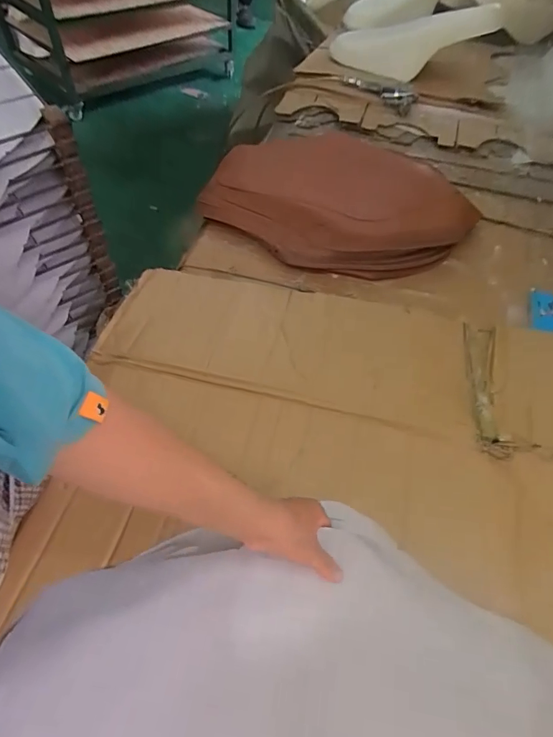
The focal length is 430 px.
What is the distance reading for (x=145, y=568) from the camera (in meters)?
0.484

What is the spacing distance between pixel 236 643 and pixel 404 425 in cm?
33.6

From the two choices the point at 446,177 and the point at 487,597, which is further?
the point at 446,177

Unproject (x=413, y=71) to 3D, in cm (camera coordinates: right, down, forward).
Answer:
(42.2, -91.1, 132.7)

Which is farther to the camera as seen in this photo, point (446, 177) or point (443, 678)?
point (446, 177)

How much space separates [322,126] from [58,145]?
778mm

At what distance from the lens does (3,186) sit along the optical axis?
0.567 meters

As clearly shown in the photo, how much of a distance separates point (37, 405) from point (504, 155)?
4.045 ft

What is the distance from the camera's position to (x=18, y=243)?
631mm

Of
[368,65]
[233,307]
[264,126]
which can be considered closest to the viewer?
[233,307]

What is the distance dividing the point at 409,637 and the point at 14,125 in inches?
30.44

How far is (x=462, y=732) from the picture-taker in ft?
1.344

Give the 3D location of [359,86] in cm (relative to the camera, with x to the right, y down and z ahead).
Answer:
(23.0, -78.6, 120.7)

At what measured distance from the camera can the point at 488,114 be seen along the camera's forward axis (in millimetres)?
1172

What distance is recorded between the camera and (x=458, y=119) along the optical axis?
3.745ft

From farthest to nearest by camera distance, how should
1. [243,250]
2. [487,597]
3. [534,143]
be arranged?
[534,143]
[243,250]
[487,597]

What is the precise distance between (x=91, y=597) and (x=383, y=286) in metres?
0.677

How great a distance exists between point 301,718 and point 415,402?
15.65 inches

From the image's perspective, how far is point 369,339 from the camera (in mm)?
693

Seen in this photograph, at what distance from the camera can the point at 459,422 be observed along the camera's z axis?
1.998ft

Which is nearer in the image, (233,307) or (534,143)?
(233,307)

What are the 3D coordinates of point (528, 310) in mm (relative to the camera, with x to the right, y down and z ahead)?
(458, -106, 787)

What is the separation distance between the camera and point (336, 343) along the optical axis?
67.6cm
